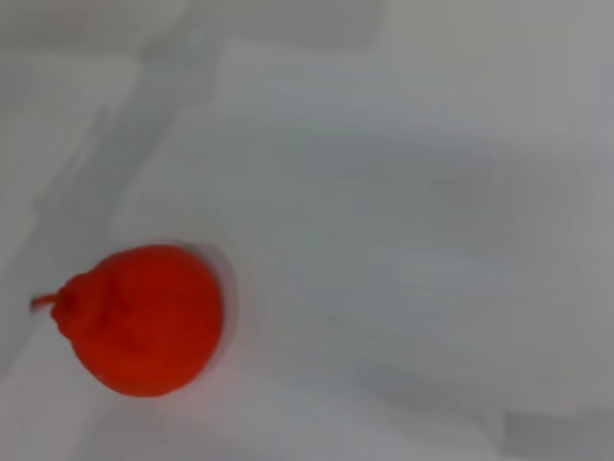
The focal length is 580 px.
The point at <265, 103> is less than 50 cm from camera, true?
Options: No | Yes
Yes
